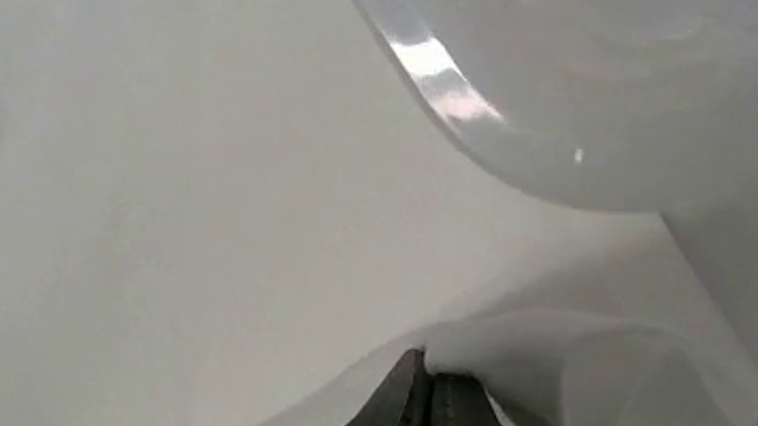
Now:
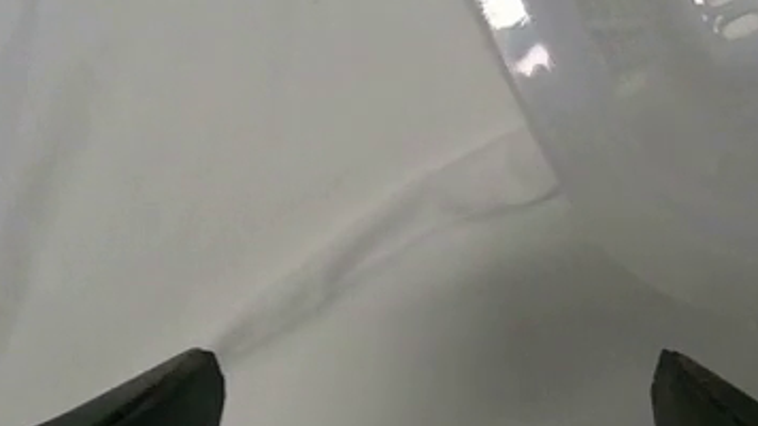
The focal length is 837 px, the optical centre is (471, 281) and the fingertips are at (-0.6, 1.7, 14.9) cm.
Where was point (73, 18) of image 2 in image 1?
out of view
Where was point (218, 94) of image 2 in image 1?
[135, 75]
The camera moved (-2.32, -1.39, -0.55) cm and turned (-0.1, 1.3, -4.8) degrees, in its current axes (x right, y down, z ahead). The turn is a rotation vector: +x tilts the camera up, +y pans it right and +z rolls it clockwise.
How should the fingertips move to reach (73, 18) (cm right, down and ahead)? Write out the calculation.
Same point in image 1: out of view, so can't triangulate
Estimated depth ≈ 24.5 cm
Right of the camera ≈ -11.8 cm
Down from the camera ≈ -7.8 cm
From the fingertips = (right, down, depth) − fingertips = (-11.8, -7.8, 24.5) − (-0.6, 1.7, 14.9) = (-11.2, -9.5, 9.6) cm
Between the fingers? no
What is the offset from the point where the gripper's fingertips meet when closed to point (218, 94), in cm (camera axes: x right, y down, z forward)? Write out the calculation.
Same point in image 1: (135, 75)
Lens distortion: small
Without the rotation = (135, 75) rotated by (0.1, -1.3, 4.8) degrees = (131, 43)
Shift in x = 131 − 218 = -87 px
Pixels from centre = 131 − 471 = -340 px
Depth = (focal length × move right − pixels from centre × move ahead) ÷ shift = (837 × (-2.32) − (-340) × (-0.55)) ÷ (-87) = (-1941.84 − 187) ÷ (-87) = -2128.84 ÷ (-87) = 24.5 cm
Right of the camera = (x − centre x) × depth ÷ focal length = (218 − 471) × 24.5 ÷ 837 = -7.4 cm
Down from the camera = (y − centre y) × depth ÷ focal length = (94 − 281) × 24.5 ÷ 837 = -5.5 cm
From the fingertips = (right, down, depth) − fingertips = (-7.4, -5.5, 24.5) − (-0.6, 1.7, 14.9) = (-6.8, -7.2, 9.6) cm
Between the fingers? no
